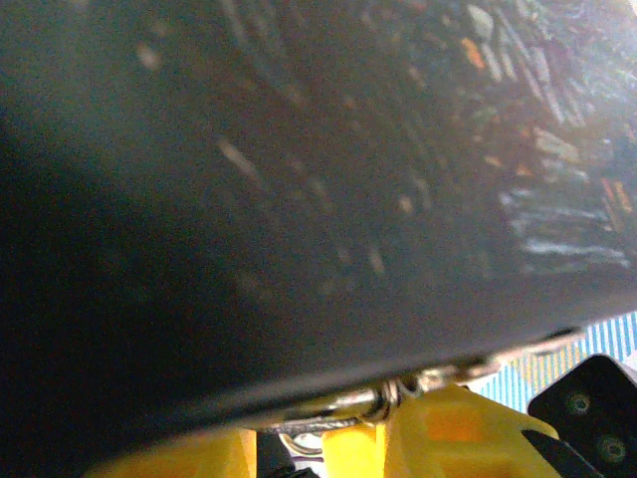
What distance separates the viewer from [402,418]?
6.8 cm

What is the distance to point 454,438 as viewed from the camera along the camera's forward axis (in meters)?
0.060

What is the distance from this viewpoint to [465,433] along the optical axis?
6.2cm

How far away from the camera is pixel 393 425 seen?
2.71 inches

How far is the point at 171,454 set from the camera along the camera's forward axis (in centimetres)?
5.7

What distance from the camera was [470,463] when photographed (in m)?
0.054

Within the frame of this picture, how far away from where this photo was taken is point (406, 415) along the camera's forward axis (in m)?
0.068

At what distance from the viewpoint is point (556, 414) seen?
0.152m

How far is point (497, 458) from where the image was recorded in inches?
2.17
